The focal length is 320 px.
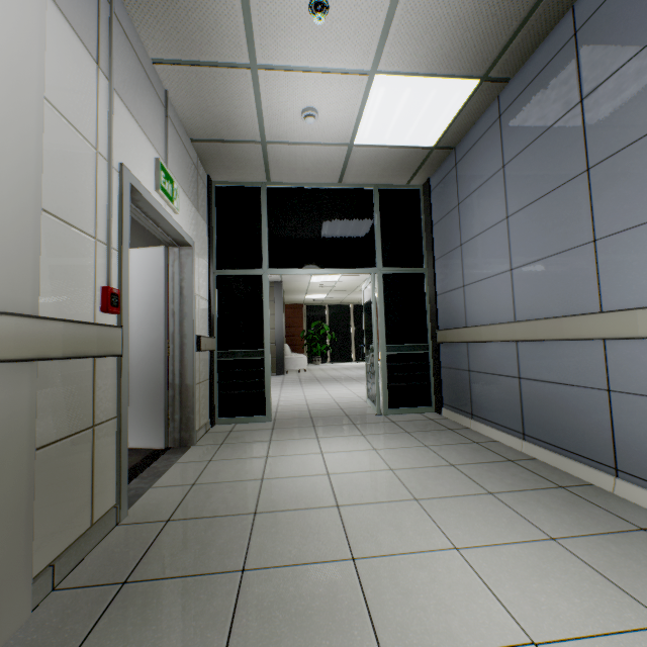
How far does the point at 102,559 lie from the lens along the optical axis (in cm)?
156

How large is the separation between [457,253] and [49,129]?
373 cm

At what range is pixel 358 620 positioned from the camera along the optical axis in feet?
3.82

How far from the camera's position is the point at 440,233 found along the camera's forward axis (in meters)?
4.29

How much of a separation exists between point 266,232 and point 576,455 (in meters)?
4.04

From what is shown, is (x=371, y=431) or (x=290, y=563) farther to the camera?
(x=371, y=431)

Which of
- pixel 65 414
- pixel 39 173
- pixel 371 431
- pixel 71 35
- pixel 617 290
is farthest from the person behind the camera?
pixel 371 431

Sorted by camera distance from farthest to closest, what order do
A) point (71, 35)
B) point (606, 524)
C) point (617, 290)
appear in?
point (617, 290) > point (606, 524) > point (71, 35)

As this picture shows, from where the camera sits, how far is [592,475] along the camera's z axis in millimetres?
2174

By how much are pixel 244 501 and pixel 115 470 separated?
787 mm

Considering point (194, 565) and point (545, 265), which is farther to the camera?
point (545, 265)

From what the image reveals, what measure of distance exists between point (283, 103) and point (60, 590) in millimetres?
3710

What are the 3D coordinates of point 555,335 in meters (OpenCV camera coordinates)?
(1.72, 0.09, 2.40)

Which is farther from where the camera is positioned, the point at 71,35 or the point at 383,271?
the point at 383,271

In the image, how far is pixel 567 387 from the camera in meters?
2.38

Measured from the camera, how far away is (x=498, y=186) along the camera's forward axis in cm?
309

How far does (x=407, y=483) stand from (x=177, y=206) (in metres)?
3.03

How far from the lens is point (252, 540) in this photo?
1.67 meters

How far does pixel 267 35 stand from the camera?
2.40 metres

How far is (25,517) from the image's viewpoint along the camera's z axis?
4.00ft

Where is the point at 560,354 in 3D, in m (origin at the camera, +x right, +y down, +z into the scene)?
(1.78, 0.23, 2.43)

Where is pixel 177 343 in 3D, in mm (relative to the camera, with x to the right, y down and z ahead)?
(-1520, 205, 3365)

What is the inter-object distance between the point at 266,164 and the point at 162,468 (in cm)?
358
